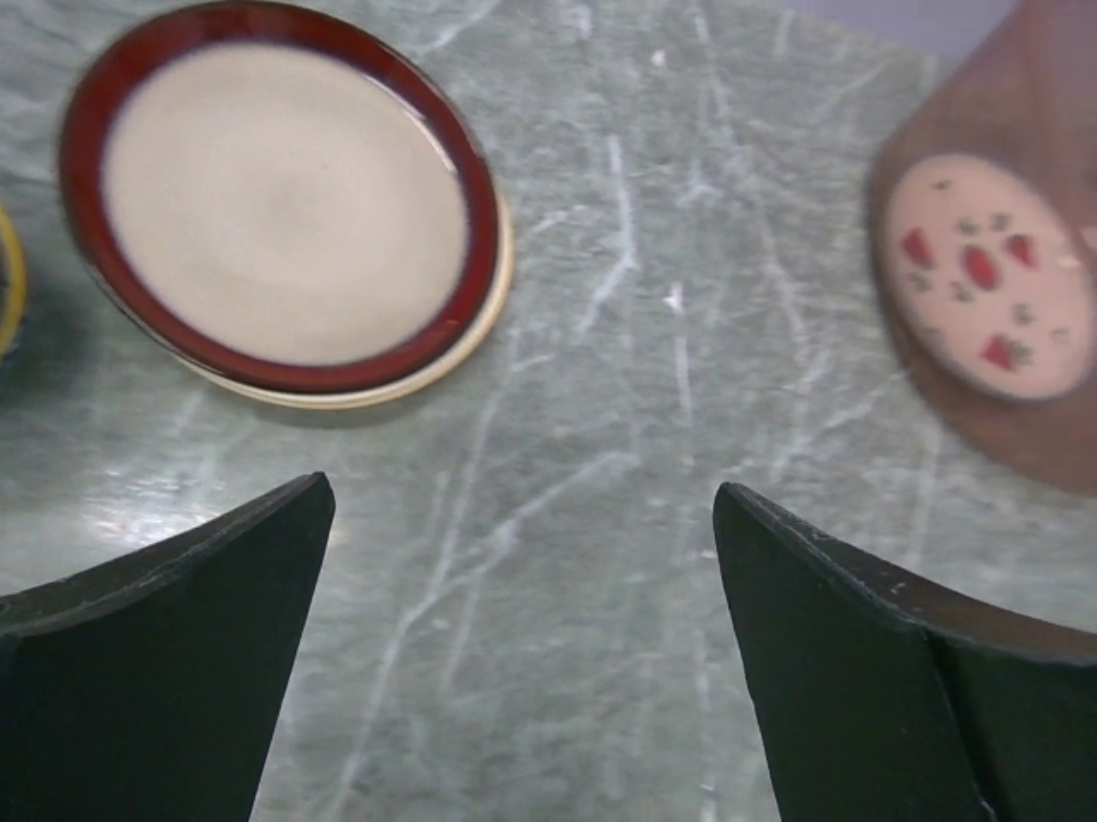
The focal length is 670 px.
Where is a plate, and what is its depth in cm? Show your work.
Location: (280, 197)
Opposite edges: (64, 199), (496, 199)
Size in the image = 496 - 64 = 432 px
Physical size ~ 20.2 cm
Depth = focal length * physical size / size in the image = 670 * 20.2 / 432 = 31.3 cm
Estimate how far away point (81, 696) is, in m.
0.072
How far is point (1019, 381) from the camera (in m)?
0.481
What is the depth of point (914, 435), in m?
0.462
